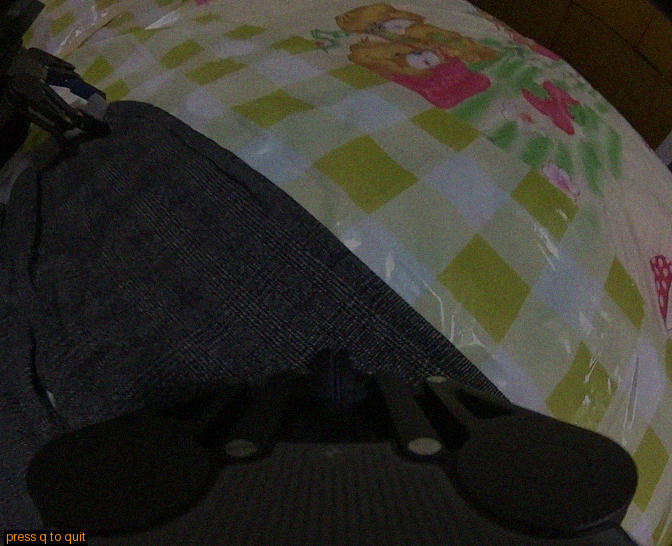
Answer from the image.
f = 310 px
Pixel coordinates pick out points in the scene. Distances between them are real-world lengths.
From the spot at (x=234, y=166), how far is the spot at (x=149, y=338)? 12.7 centimetres or so.
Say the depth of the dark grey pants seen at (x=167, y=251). Around 17.9 centimetres.
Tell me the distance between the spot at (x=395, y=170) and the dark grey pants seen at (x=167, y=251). 16.5 centimetres or so.
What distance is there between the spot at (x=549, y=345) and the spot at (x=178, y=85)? Approximately 40.2 centimetres.
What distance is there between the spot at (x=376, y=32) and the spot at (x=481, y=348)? Estimated: 45.5 centimetres.
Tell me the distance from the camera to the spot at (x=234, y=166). Roughly 20.1 centimetres.
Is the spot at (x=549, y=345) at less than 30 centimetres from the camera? yes
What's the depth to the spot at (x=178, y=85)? 25.3 centimetres from the camera.
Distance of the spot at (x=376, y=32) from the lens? 35.8 centimetres or so.
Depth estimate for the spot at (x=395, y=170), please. About 21.3 centimetres from the camera.
